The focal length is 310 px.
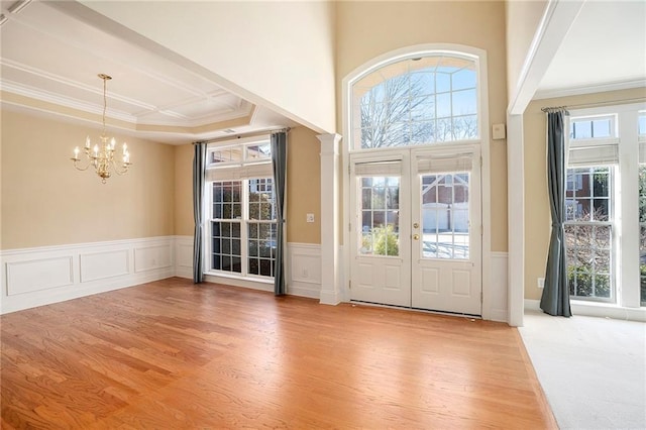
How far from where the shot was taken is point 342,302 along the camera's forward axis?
469 cm

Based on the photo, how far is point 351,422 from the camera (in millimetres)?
2023

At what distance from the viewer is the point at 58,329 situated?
367 centimetres

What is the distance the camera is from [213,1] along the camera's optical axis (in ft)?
8.25

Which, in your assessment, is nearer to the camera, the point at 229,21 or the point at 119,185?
the point at 229,21

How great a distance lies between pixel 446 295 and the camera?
13.5 feet

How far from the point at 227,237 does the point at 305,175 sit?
7.27 ft

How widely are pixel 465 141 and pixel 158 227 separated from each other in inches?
234

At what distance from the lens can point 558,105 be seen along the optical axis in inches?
161

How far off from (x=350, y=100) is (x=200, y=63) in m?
2.78

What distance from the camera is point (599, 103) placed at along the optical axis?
3.95 metres

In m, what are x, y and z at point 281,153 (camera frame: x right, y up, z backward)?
(-0.69, 1.01, -5.12)

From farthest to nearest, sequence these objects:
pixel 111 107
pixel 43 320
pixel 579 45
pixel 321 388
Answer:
1. pixel 111 107
2. pixel 43 320
3. pixel 579 45
4. pixel 321 388

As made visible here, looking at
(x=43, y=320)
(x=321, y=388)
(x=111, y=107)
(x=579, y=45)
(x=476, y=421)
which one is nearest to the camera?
(x=476, y=421)

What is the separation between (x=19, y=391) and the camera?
2.40m

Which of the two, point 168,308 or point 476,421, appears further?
point 168,308

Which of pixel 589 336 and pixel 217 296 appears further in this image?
pixel 217 296

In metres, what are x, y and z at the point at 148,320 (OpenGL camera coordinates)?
(-2.23, -1.35, -3.96)

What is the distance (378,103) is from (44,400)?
4.80 metres

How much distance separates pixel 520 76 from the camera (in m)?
2.71

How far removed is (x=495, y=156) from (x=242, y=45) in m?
3.15

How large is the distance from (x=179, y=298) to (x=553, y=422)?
4.84 m

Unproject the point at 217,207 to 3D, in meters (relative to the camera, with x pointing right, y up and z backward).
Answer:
(-2.14, 0.15, -6.29)
